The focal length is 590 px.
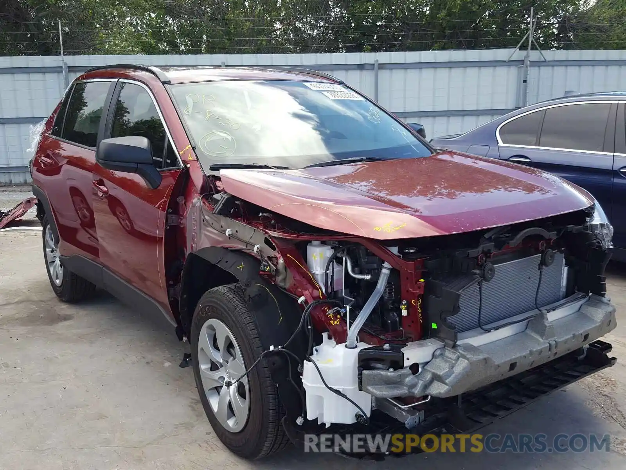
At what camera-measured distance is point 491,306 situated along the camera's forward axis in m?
2.69

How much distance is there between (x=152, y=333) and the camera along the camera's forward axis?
458 cm

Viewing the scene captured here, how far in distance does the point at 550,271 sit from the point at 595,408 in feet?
3.28

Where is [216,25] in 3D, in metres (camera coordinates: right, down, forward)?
(-3.29, -7.10, 20.05)

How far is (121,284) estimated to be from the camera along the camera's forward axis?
3.95 metres

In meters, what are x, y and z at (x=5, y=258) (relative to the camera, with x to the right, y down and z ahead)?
(-3.53, 0.27, 6.77)

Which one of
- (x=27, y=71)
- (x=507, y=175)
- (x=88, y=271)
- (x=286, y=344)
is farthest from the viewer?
(x=27, y=71)

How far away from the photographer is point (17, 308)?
17.0 ft

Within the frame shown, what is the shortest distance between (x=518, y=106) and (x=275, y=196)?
9898 mm

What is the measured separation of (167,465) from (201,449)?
190mm

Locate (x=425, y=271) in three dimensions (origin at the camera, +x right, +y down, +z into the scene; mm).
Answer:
(465, 149, 2434)

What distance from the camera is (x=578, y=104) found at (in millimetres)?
5551

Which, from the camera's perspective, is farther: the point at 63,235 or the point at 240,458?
the point at 63,235

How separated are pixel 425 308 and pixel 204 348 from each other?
3.98ft

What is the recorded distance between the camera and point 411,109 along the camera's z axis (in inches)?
449

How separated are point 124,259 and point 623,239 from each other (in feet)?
13.6

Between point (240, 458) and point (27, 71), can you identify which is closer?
point (240, 458)

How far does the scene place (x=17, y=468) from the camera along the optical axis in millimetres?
2893

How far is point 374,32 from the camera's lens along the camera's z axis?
68.2ft

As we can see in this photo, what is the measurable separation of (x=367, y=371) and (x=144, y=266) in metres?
1.78

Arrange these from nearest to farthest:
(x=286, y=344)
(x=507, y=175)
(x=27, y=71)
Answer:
(x=286, y=344) → (x=507, y=175) → (x=27, y=71)

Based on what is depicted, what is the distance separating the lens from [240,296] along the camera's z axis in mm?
2771
